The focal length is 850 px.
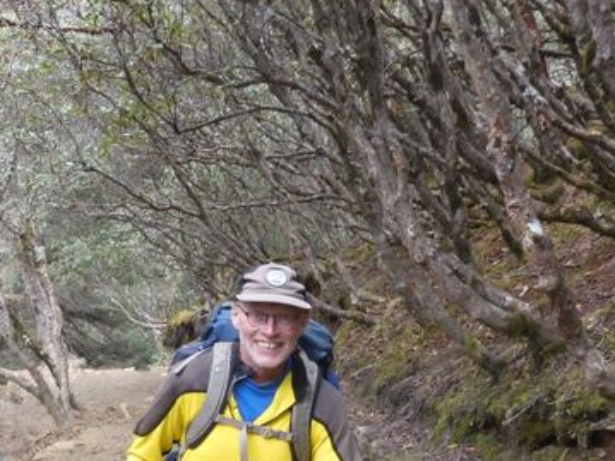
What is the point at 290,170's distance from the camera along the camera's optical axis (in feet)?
32.6

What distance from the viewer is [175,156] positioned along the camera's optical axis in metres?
10.3

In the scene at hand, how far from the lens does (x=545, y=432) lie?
597 centimetres

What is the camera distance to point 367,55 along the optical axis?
6.07 metres

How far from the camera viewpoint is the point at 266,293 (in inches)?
119

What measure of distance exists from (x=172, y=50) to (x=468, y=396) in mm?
3901

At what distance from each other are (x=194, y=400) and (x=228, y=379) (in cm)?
15

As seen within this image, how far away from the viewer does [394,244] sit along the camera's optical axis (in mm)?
6881

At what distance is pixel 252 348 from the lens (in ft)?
10.2

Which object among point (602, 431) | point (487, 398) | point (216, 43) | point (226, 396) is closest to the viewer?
point (226, 396)

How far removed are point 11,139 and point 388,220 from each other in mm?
10426

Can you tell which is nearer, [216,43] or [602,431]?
[602,431]

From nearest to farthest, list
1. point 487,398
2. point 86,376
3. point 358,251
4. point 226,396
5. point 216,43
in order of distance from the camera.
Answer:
point 226,396
point 487,398
point 216,43
point 358,251
point 86,376

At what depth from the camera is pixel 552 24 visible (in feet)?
26.9

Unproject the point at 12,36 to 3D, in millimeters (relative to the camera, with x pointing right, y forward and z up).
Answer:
(-4023, 11669, 2634)

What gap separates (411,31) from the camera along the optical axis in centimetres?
734

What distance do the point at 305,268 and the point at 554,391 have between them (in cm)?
736

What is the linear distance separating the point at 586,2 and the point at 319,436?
2924mm

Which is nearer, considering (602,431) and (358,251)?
(602,431)

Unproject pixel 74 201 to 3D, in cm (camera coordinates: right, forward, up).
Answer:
(-456, 1651, 58)

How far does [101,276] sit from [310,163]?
40.9ft

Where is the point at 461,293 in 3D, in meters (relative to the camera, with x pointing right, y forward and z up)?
(1.00, 5.88, -0.44)

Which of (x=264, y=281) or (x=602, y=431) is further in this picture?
(x=602, y=431)
